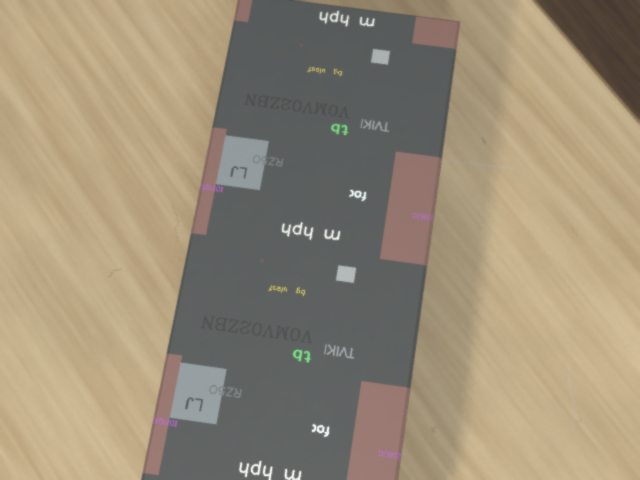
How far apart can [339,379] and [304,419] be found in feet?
0.045

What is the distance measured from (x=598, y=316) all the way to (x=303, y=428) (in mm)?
148

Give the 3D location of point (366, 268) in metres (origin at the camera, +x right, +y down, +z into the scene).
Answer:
(0.012, 0.007, 0.433)

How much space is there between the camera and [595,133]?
1.823 feet

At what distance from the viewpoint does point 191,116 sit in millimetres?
559

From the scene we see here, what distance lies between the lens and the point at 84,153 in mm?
554

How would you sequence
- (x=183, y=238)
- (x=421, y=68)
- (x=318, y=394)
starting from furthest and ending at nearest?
(x=183, y=238) > (x=421, y=68) > (x=318, y=394)

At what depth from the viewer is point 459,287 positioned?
53.3 centimetres

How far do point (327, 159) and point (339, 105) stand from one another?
1.7cm

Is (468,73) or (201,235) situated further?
(468,73)

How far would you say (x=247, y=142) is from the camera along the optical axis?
0.448 meters

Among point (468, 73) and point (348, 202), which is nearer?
point (348, 202)

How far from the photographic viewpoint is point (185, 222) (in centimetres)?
54.3

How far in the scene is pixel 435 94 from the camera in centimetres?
45.4

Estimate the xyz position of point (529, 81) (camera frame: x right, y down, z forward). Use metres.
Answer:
(0.071, -0.053, 0.564)

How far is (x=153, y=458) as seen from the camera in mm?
412

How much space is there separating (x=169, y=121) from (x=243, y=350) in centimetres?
15.4

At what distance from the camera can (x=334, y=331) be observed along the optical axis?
426mm

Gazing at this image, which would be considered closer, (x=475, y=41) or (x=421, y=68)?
(x=421, y=68)

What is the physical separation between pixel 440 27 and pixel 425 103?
0.024m

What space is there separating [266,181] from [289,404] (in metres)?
0.062

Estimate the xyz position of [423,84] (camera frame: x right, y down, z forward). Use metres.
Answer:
(0.028, -0.042, 0.455)

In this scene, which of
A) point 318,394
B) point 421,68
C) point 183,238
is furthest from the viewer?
point 183,238
